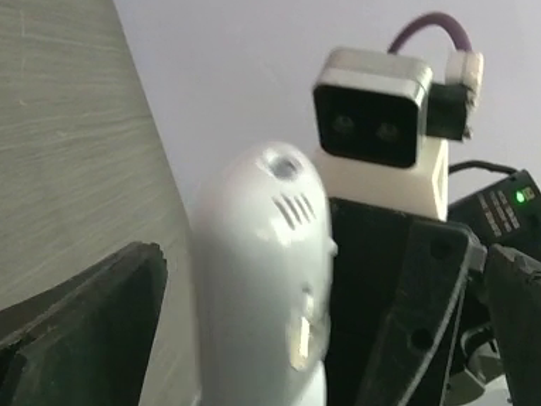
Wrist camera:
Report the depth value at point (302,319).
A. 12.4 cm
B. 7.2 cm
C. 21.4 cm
A. 12.4 cm
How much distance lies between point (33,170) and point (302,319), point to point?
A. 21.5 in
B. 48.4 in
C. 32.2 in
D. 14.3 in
D. 14.3 in
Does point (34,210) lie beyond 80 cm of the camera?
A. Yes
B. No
B. No
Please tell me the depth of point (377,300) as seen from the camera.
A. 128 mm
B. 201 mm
B. 201 mm
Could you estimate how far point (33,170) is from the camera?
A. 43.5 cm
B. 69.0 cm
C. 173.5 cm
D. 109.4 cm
A. 43.5 cm
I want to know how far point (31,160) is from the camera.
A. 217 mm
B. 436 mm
B. 436 mm
